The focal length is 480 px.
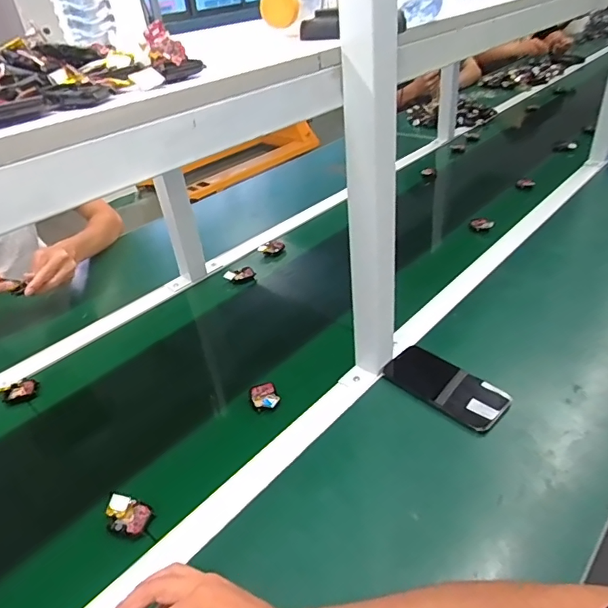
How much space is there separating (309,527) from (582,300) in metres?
0.527

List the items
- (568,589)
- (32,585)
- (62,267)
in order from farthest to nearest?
(62,267), (32,585), (568,589)

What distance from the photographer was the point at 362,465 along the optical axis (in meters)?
0.556

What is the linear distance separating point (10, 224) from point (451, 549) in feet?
1.538

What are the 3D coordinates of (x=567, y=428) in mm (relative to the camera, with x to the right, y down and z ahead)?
(310, 147, 563)

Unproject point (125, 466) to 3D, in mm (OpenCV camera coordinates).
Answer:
(-413, 376, 1104)

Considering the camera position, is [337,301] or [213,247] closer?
[337,301]

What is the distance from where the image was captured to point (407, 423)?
0.595 metres

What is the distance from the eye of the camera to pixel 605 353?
637 mm

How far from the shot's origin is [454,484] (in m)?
0.524

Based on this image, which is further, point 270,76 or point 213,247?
point 213,247

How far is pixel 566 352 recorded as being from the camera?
65.6 cm

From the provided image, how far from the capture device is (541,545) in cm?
46.2

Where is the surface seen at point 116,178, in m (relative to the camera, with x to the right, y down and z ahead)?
(-0.135, -0.090, 0.344)

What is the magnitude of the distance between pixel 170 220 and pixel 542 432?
0.660 m

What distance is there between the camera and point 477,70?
1672 mm

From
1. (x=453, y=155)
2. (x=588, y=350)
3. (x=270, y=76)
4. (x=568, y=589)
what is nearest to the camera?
(x=568, y=589)

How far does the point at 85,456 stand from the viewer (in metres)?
1.063

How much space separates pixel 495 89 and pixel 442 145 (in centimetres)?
50.1

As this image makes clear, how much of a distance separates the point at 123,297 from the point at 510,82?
1.442 metres

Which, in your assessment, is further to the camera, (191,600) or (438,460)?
(438,460)

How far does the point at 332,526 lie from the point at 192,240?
561 millimetres

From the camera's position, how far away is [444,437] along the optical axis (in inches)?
22.68
